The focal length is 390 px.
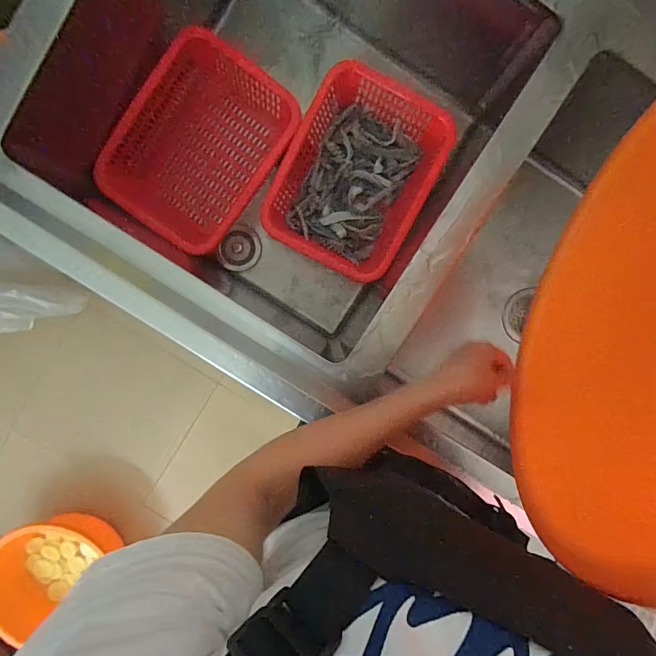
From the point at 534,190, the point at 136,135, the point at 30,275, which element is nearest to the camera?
the point at 136,135

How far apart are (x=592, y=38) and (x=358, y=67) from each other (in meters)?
0.314

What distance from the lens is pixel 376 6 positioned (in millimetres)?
681

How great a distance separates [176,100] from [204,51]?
8.8 cm

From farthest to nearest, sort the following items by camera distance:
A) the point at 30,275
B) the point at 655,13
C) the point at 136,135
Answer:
the point at 30,275, the point at 136,135, the point at 655,13

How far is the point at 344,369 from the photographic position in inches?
20.00

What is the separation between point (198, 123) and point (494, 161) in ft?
1.629

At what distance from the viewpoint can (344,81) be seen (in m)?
0.632

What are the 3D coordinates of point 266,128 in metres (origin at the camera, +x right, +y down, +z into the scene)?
(-0.112, -0.361, 0.711)

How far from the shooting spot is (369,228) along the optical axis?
0.726 m

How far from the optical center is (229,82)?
66.6 cm

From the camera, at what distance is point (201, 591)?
0.590 feet

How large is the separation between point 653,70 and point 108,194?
29.66 inches

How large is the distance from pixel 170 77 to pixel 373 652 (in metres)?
0.766

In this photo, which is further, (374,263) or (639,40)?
(374,263)

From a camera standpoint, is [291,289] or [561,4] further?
[291,289]

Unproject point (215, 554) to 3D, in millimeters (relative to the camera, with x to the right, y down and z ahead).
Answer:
(-57, 115, 200)

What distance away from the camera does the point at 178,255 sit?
0.634m

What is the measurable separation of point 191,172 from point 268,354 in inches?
16.34

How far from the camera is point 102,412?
54.61 inches

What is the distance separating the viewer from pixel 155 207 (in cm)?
69.3

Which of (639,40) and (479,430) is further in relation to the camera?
(479,430)

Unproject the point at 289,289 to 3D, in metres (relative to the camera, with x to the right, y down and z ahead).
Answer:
(-0.073, -0.074, 0.751)
